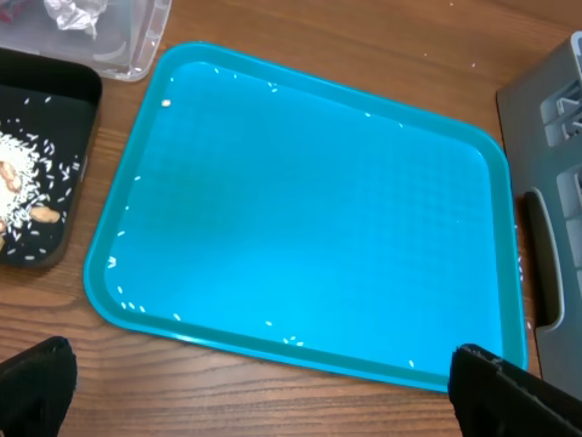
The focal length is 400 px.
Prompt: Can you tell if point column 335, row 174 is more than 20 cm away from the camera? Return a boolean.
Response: true

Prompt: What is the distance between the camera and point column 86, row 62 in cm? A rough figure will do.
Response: Its depth is about 37 cm.

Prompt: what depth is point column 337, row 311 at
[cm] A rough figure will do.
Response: It's about 37 cm away.

